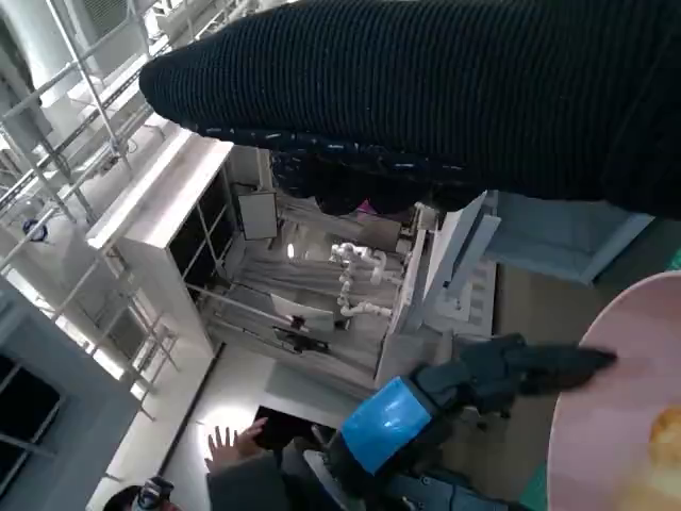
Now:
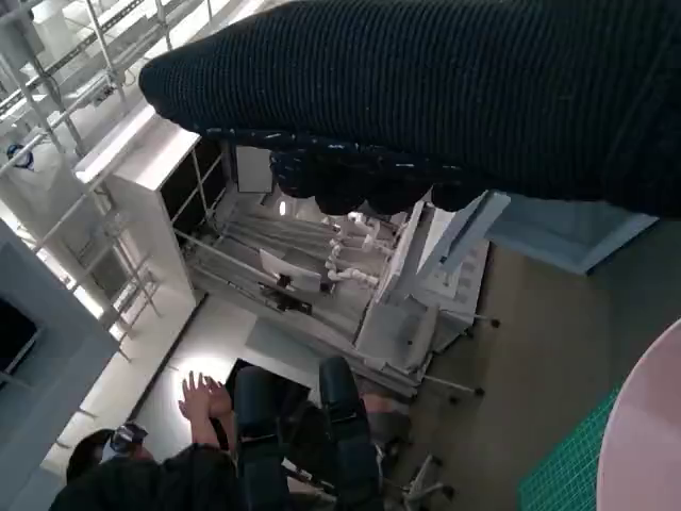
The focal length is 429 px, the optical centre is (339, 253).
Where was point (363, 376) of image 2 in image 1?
hidden
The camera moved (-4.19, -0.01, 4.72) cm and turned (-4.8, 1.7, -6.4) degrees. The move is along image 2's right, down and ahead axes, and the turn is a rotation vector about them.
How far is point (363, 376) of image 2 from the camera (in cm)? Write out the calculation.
Same point in image 1: hidden, so can't triangulate
Estimated depth ≈ 422.5 cm
